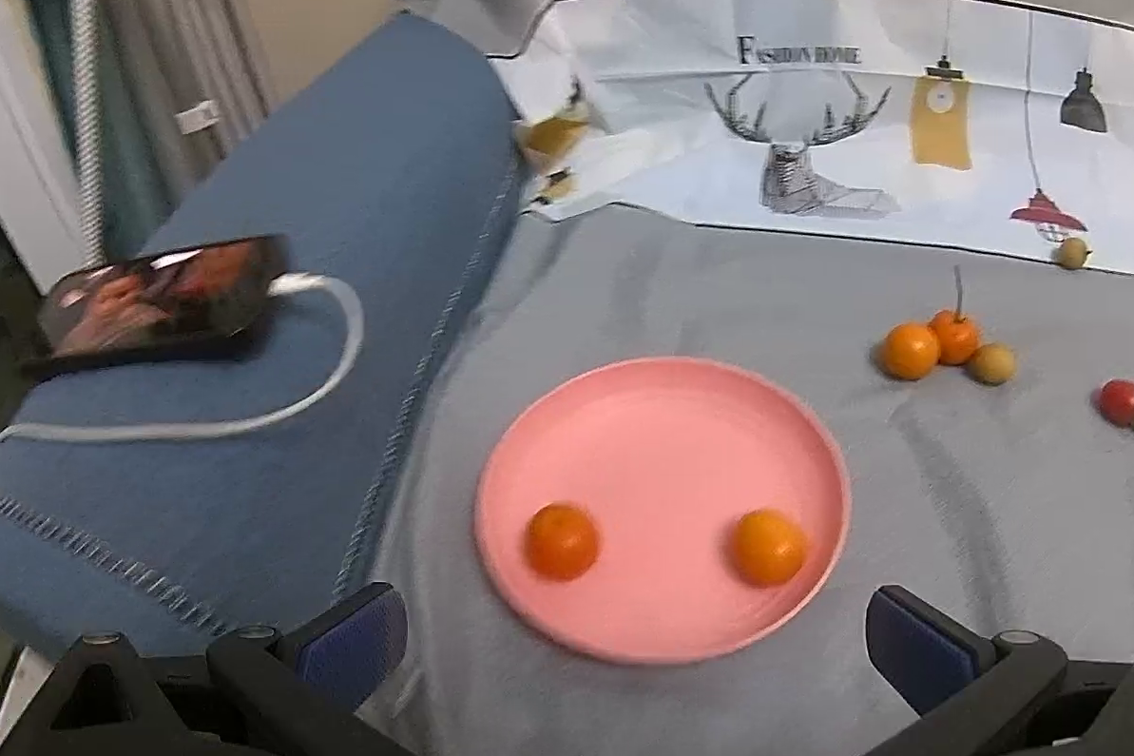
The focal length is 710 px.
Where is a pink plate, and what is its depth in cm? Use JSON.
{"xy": [667, 451], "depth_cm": 42.3}
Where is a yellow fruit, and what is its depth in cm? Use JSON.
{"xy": [994, 365], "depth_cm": 44.5}
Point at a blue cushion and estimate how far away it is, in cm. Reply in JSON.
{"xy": [387, 172], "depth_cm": 42.9}
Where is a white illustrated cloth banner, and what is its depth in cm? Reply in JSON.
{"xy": [820, 107], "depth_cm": 63.4}
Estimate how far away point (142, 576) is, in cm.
22.4
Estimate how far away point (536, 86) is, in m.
0.588
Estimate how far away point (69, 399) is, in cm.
25.8
